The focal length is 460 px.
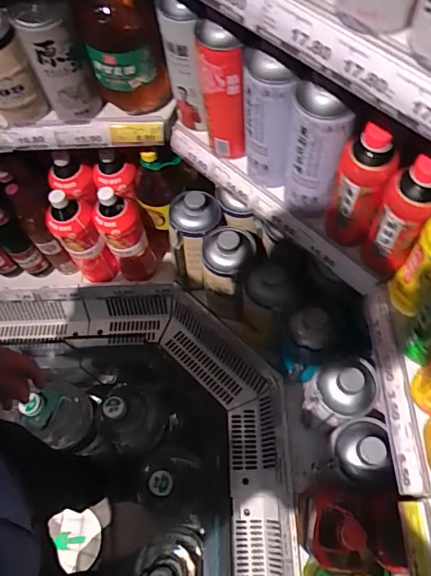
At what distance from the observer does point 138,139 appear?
809 millimetres

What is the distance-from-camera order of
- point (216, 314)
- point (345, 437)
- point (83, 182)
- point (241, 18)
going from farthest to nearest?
point (216, 314), point (83, 182), point (345, 437), point (241, 18)

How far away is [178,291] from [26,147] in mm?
462

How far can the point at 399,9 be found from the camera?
38.0cm

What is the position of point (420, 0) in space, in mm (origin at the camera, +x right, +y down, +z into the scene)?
(164, -229, 359)

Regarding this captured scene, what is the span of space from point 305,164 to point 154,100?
35.6 centimetres

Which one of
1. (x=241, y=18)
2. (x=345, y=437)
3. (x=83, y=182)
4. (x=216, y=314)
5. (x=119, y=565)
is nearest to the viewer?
(x=241, y=18)

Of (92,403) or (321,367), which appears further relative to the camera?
(92,403)

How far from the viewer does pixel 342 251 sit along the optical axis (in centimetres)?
68.1

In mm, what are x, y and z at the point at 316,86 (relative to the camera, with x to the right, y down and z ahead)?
(115, -229, 517)

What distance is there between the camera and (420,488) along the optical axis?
0.546m

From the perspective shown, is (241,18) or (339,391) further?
(339,391)

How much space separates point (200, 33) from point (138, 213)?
44.6 cm

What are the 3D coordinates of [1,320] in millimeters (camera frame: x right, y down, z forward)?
(-526, 79, 1147)

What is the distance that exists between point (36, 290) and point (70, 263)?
10.3cm

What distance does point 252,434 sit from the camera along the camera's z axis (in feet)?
3.455

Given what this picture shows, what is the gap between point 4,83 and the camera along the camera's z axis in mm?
710

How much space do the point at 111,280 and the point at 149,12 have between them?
0.627 meters

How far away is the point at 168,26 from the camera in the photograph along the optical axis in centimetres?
61.0

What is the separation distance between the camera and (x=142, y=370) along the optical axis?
122.1cm

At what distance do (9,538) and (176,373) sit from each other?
85.2cm

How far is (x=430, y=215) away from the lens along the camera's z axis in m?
0.508
